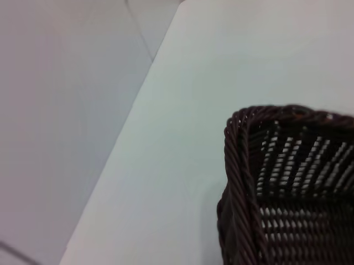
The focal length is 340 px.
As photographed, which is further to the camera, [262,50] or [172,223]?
[262,50]

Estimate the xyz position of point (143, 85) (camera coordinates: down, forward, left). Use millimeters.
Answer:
(-91, 634, 56)

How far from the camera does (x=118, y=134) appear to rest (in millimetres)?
556

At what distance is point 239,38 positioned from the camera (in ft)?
2.17

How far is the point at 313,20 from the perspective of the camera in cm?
64.8

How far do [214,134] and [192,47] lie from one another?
0.24 m

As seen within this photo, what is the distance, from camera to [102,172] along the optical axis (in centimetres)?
51.4

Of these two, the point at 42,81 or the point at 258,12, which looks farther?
the point at 258,12

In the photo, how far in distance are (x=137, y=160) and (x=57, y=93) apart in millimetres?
162

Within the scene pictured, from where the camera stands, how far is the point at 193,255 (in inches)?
15.87

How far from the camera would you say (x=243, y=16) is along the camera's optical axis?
27.95 inches

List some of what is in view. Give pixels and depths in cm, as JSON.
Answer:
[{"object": "white tabletop", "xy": [182, 138], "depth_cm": 52.6}, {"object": "basket", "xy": [287, 188], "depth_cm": 40.4}]

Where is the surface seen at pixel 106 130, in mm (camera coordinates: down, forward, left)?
(-5, 522, 103)

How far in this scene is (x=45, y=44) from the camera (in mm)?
383

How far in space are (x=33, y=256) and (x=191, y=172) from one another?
22.4 cm

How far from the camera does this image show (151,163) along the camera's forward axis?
0.51 metres

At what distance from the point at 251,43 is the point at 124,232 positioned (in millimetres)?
423
